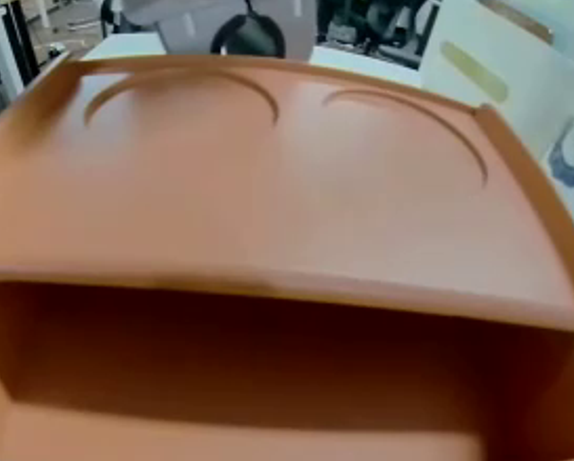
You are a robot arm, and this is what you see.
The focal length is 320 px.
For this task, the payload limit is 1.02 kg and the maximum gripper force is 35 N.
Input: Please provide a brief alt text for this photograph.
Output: Orange-brown furniture-like object, close up
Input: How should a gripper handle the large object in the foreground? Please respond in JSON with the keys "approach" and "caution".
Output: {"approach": "Move slowly and grasp a raised side edge firmly", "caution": "Avoid scraping the smooth surface or striking the rim"}
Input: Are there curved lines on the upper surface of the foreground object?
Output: Yes, two curved lines are visible on its upper surface.
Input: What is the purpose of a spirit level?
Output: A spirit level is used to check whether a surface is horizontal or vertical.
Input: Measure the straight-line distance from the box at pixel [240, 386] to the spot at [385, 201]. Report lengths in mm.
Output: 87 mm
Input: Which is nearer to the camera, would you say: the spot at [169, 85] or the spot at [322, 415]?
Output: The spot at [322, 415]
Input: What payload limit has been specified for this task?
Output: The specified payload limit is 1.02 kg.
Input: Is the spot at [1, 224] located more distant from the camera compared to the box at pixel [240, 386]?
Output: No
